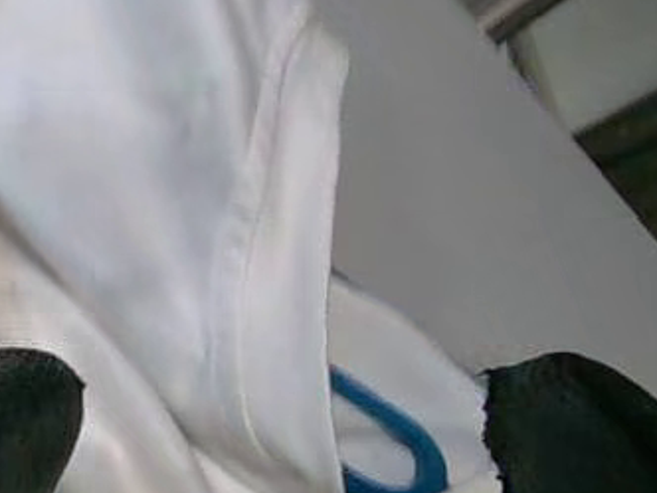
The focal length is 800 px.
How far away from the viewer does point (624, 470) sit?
79mm

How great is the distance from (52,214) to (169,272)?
33mm

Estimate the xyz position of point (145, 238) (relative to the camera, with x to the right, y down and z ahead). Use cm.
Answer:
(-4.7, -0.2, 20.2)

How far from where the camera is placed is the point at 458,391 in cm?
28.1

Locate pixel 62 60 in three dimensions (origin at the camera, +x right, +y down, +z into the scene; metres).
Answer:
(-0.071, -0.050, 0.212)

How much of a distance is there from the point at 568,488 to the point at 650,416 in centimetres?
1.1

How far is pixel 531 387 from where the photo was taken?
97mm

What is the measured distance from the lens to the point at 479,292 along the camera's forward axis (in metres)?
0.328

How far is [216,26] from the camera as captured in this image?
0.260 metres

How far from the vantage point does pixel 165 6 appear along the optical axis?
0.815 feet

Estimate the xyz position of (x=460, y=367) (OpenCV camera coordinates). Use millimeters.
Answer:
(47, 44, 296)

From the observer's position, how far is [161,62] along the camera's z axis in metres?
0.235

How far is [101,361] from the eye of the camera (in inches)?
7.24

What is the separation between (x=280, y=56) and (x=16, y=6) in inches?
3.86

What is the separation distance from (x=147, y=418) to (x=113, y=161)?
0.224 ft

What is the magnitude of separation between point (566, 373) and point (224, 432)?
4.75 inches

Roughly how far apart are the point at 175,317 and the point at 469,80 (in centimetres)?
24.9

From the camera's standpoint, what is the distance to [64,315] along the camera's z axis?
18.3 cm
